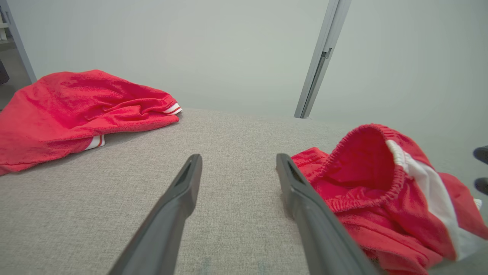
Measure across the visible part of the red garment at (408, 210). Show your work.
True span: about 13.3 cm
Edges: (348, 133), (444, 257)
Apparent span = sqrt((444 - 348)^2 + (257 - 133)^2) = 157 px
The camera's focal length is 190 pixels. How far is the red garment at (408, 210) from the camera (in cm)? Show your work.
Distance from the camera = focal length * true span / apparent span = 190 * 13.3 / 157 = 16.1 cm
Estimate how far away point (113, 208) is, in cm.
18.9
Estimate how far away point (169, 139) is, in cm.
29.4
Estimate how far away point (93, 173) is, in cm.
22.2
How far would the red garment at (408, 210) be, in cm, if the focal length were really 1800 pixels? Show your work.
Distance from the camera = focal length * true span / apparent span = 1800 * 13.3 / 157 = 152.5 cm
